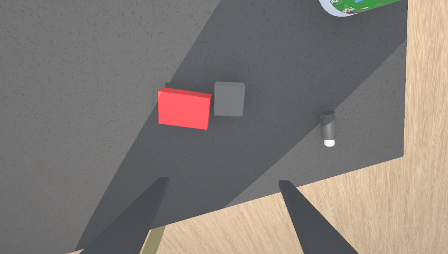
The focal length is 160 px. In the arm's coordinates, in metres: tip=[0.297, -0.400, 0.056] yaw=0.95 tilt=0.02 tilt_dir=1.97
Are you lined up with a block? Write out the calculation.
Block: pixel (229, 98)
Where the gripper would land: (224, 113)
Error right in the picture: about 0.004 m
Error up in the picture: about 0.019 m
Picture right, in the arm's axes = (cos(yaw), sin(yaw)) = (cos(0.95), sin(0.95)) = (0.582, 0.813)
Picture up, in the arm's axes = (-sin(yaw), cos(yaw)) = (-0.813, 0.582)
Move = error right * picture right + error up * picture up = 0.004 * (0.582, 0.813) + 0.019 * (-0.813, 0.582) = (-0.013, 0.014) m
Target = tip + move = (0.297, -0.400) + (-0.013, 0.014) = (0.284, -0.386) m
Distance to move = sqrt((-0.013)^2 + 0.014^2) = 0.019 m
Lined up (within 0.02 m)? 0.019 < 0.02, so yes
